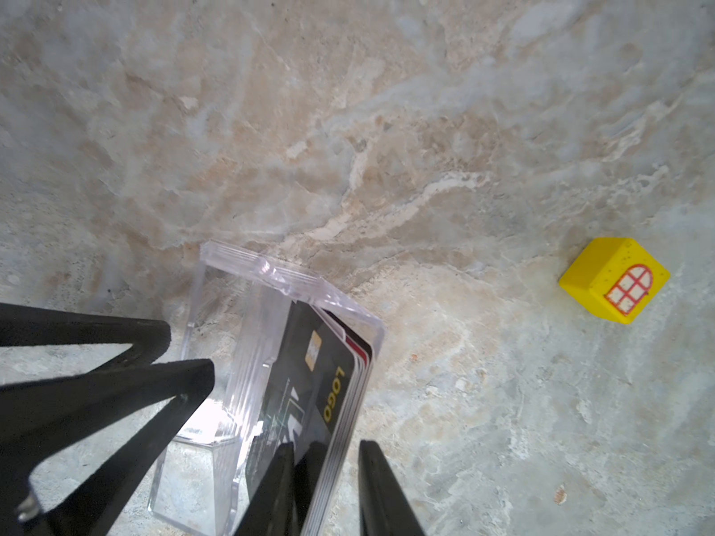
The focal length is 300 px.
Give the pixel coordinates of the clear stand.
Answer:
[237, 274]

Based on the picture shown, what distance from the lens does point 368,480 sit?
0.246 feet

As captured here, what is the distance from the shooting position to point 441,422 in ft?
0.571

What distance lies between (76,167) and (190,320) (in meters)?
0.089

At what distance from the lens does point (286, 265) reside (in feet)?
0.511

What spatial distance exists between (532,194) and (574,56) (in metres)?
0.062

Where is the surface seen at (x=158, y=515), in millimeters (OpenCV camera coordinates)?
(-117, 136, 157)

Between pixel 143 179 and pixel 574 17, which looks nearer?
pixel 143 179

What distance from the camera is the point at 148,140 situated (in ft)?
0.468

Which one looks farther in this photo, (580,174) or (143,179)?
(580,174)

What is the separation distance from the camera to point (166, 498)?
0.157 m

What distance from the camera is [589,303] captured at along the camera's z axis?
168 millimetres

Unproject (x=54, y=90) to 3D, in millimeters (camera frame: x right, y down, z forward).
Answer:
(-145, -80, 135)

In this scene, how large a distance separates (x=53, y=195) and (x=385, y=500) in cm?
19.3

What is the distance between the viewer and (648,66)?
171mm

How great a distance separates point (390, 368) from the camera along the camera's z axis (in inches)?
6.59

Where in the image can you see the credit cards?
[330, 386]

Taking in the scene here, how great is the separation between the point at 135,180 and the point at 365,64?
12.5 cm
